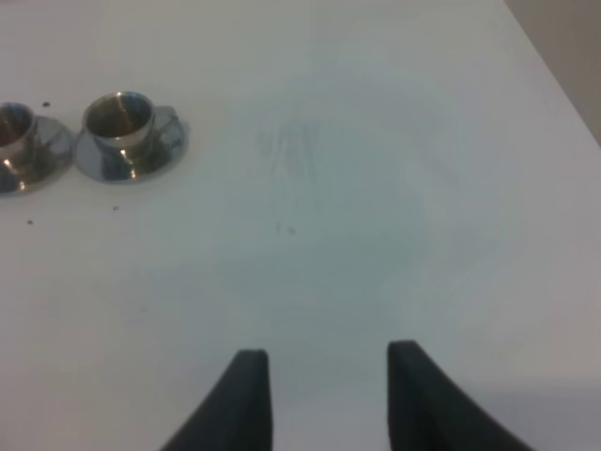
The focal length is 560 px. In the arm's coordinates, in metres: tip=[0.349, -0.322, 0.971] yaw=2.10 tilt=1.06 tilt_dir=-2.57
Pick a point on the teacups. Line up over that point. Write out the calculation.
Teacups: at (128, 130)
Spot straight below the gripper: below the image
Offset right in the image ≈ -0.165 m
Offset up in the image ≈ 0.321 m
Image right, in the arm's axes = (cos(yaw), sin(yaw)) = (cos(2.10), sin(2.10)) = (-0.505, 0.863)
Image up, in the arm's axes = (-sin(yaw), cos(yaw)) = (-0.863, -0.505)
Move = offset right * image right + offset up * image up = -0.165 * (-0.505, 0.863) + 0.321 * (-0.863, -0.505) = (-0.194, -0.304) m
Goal = tip + move = (0.349, -0.322) + (-0.194, -0.304) = (0.155, -0.626) m
Length of the move = sqrt((-0.194)^2 + (-0.304)^2) = 0.361 m
Lined up to begin with (within 0.02 m)? 0.361 >= 0.02, so no
